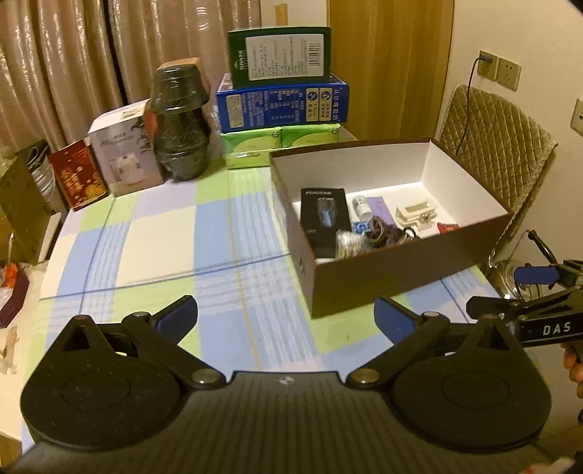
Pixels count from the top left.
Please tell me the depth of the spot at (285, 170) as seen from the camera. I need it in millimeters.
465mm

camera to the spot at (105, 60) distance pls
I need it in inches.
38.0in

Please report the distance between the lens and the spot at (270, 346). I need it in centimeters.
32.4cm

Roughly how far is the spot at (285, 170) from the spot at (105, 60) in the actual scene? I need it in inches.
52.3in

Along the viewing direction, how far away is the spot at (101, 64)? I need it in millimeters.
982mm

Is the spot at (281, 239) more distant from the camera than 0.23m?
Yes

